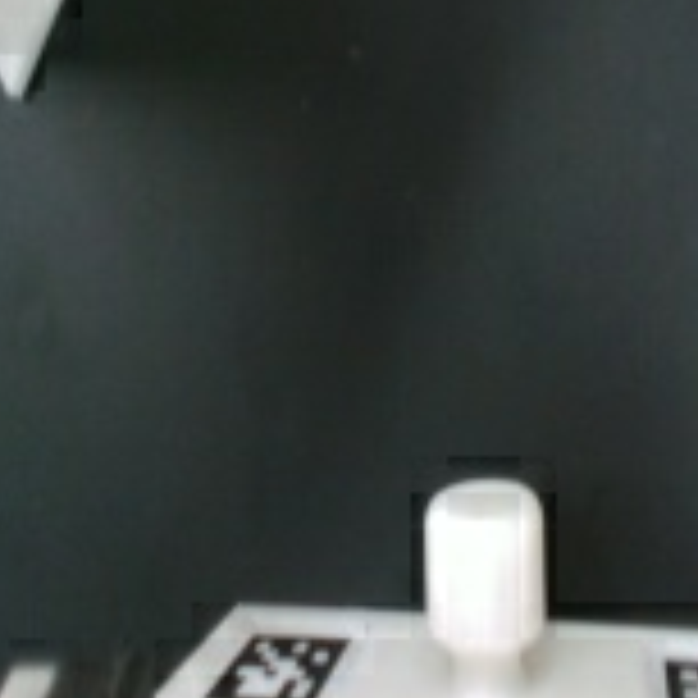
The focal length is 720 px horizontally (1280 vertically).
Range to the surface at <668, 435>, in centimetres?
12.4 centimetres
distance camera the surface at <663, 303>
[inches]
4.8 inches
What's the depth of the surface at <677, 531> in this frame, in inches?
4.9 inches
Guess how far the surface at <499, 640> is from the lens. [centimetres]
10.7 centimetres
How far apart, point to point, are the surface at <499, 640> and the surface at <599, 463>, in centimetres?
3.4 centimetres
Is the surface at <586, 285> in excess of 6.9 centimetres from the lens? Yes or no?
Yes
